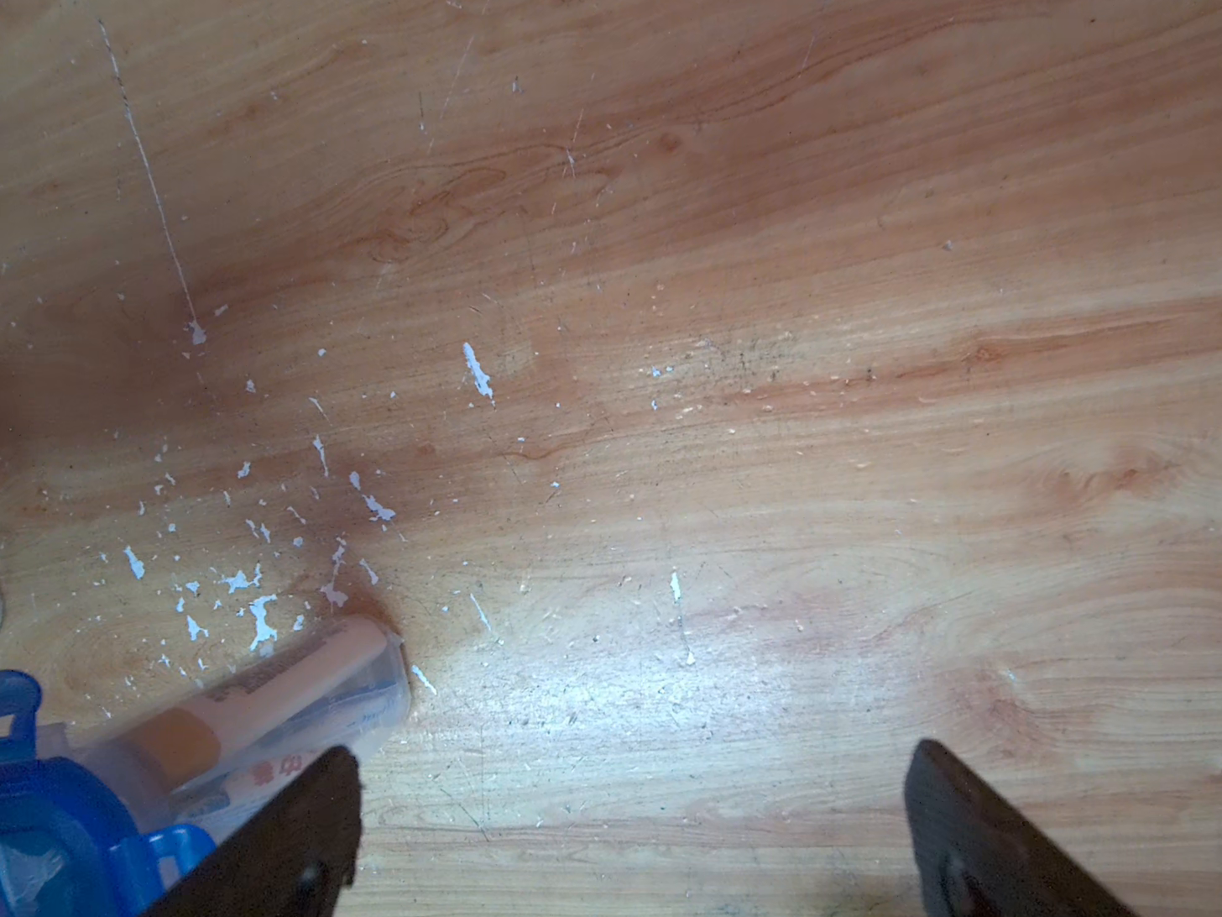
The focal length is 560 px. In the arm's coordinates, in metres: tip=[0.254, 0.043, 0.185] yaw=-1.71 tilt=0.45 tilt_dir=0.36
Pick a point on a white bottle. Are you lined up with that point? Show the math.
White bottle: at (300, 668)
Where the gripper would land: (723, 543)
Gap right in the picture ~ -0.182 m
Gap up in the picture ~ -0.052 m
Picture right, in the arm's axes = (cos(yaw), sin(yaw)) = (cos(-1.71), sin(-1.71)) = (-0.139, -0.990)
Picture up, in the arm's axes = (-sin(yaw), cos(yaw)) = (0.990, -0.139)
Move = gap right * picture right + gap up * picture up = -0.182 * (-0.139, -0.990) + (-0.052) * (0.990, -0.139) = (-0.026, 0.187) m
New position = tip + move = (0.254, 0.043) + (-0.026, 0.187) = (0.228, 0.230) m
Length of the move = sqrt((-0.026)**2 + 0.187**2) = 0.189 m
Lined up (within 0.02 m)? 0.189 >= 0.02, so no
